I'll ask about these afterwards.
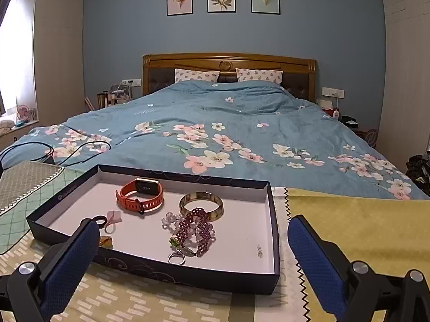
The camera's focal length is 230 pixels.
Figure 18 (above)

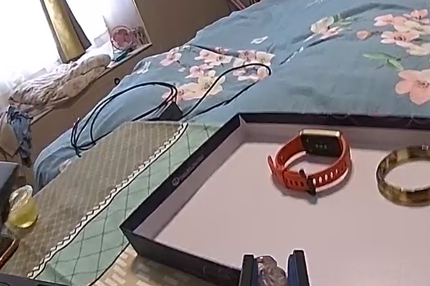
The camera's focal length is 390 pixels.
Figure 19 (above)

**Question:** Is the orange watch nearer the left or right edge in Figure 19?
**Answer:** right

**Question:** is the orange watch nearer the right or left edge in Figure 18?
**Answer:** left

